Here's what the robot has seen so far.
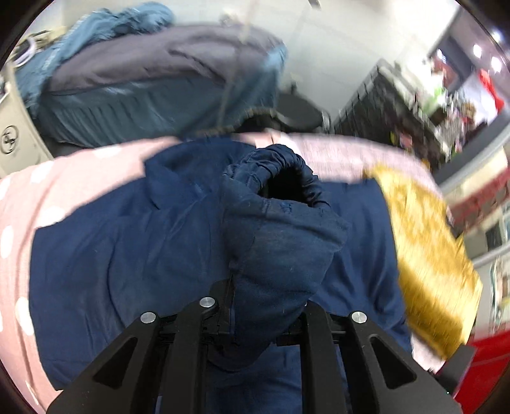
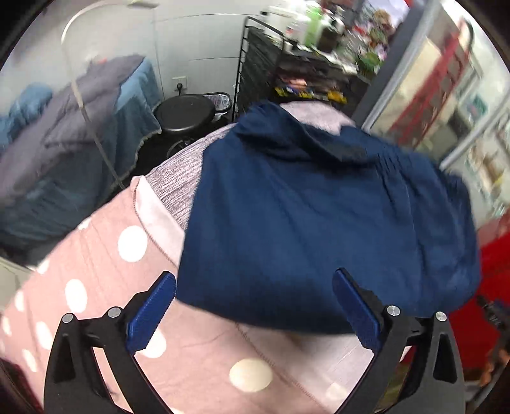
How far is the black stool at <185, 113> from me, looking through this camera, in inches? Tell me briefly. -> It's roughly 31.8 inches from the lens.
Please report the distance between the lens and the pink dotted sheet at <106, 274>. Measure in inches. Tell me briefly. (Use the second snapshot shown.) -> That's 11.2 inches.
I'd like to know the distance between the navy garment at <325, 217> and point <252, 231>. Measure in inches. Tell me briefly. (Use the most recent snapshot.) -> roughly 3.4 inches
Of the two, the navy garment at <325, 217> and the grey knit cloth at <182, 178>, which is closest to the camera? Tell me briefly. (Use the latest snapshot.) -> I'd say the navy garment.
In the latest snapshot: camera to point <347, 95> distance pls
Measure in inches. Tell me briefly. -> Roughly 25.1 inches from the viewpoint.
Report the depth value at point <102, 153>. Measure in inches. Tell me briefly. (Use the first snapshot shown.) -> Close to 11.6 inches.
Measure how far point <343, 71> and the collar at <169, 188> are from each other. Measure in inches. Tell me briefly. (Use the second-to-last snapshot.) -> Roughly 48.0 inches in a straight line.
